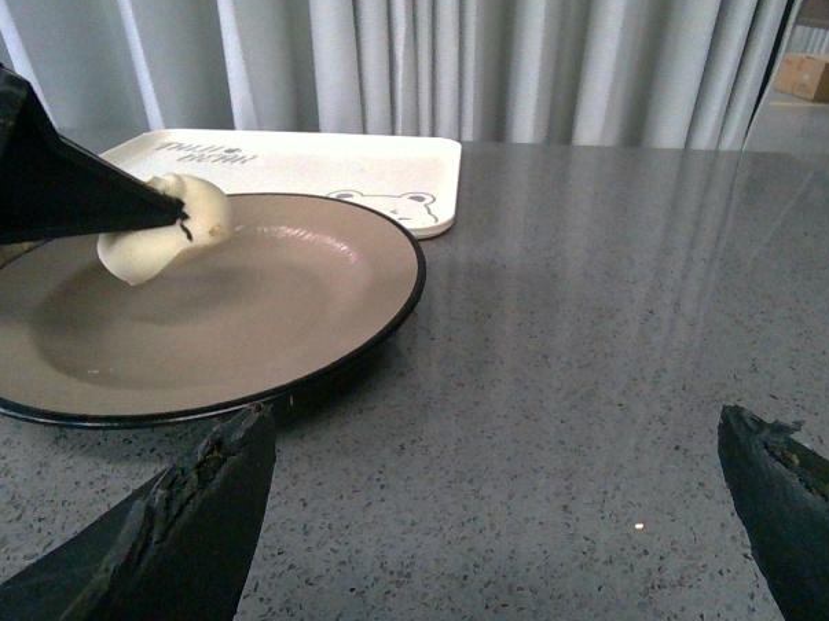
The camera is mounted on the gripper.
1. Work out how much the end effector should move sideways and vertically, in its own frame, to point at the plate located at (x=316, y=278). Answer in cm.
You'd move 8.5 centimeters to the left and 8.9 centimeters down.
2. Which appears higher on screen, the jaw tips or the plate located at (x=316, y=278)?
In the photo, the plate located at (x=316, y=278) appears higher than the jaw tips.
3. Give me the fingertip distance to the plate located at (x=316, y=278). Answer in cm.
25.5 centimeters, roughly.
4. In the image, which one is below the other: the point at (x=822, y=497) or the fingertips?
The point at (x=822, y=497) appears below the fingertips in the image.
